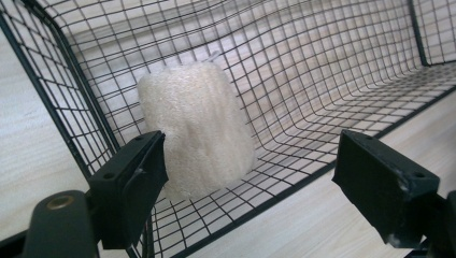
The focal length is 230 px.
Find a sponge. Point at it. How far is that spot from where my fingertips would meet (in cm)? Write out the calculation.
Where the fingertips would meet: pixel (248, 144), depth ~ 11.4 cm
Sponge: pixel (196, 129), depth ~ 13.1 cm
Ahead = object depth - fingertip depth = 13.1 - 11.4 = 1.7 cm
Right of the fingertips ~ -2.7 cm
Down from the fingertips ~ -0.7 cm
Straight-line distance = sqrt(ahead**2 + right**2 + down**2) = sqrt(1.7**2 + (-2.7)**2 + (-0.7)**2) = 3.3 cm
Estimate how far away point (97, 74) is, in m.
0.167
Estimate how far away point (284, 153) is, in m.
0.225
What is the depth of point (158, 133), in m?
0.096
